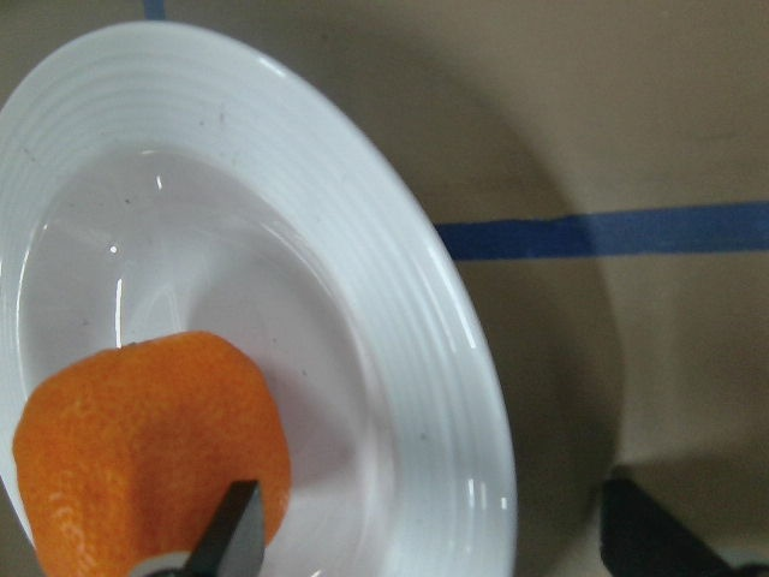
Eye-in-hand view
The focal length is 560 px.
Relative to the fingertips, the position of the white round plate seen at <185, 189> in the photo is higher.
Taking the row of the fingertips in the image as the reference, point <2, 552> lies below it.
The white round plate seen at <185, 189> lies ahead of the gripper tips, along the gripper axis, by 1.3 centimetres.
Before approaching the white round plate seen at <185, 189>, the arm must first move 7.1 centimetres left and 8.6 centimetres up.
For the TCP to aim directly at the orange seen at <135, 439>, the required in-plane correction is 7.2 centimetres left and 2.4 centimetres up.
